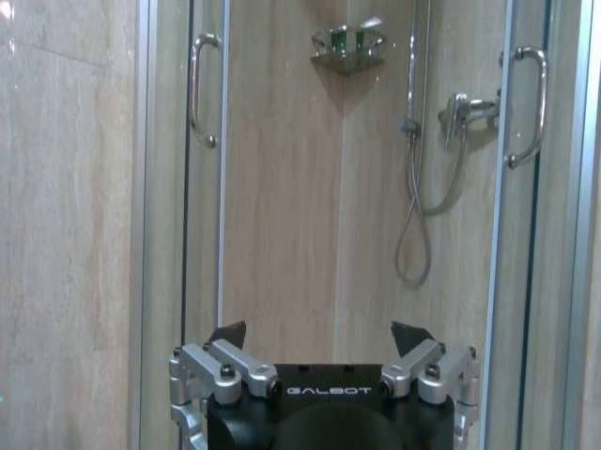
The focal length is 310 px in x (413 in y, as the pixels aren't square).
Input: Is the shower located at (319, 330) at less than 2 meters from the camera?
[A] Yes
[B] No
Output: [A] Yes
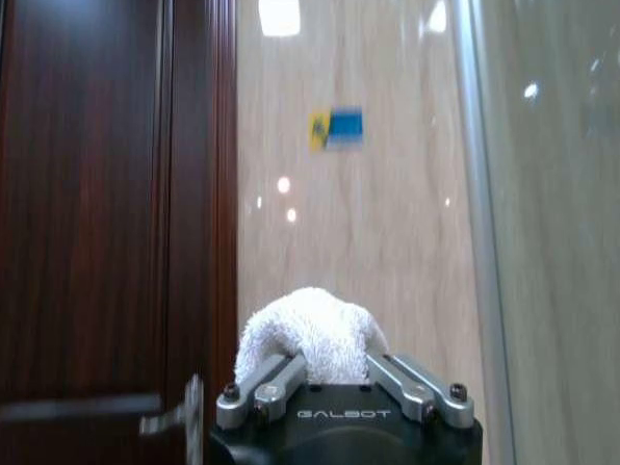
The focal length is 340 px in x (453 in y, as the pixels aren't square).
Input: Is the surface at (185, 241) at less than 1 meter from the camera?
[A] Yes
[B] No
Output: [A] Yes
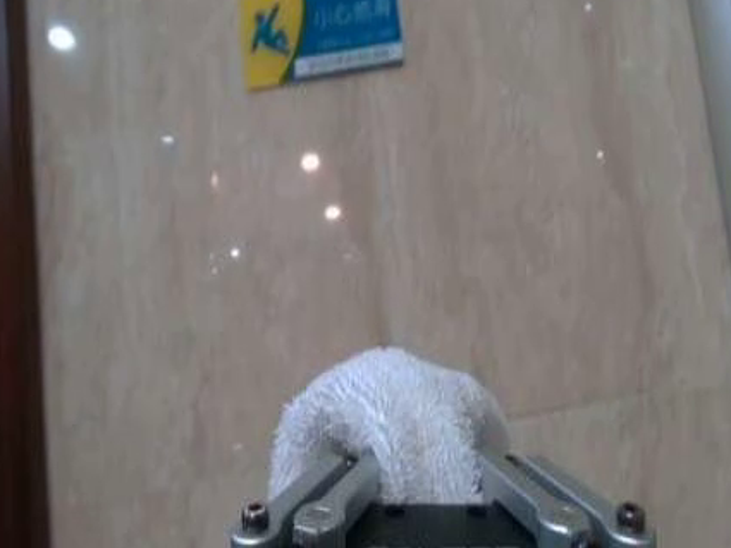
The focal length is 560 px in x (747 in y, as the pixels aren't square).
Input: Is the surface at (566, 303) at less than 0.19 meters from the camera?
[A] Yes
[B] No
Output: [B] No
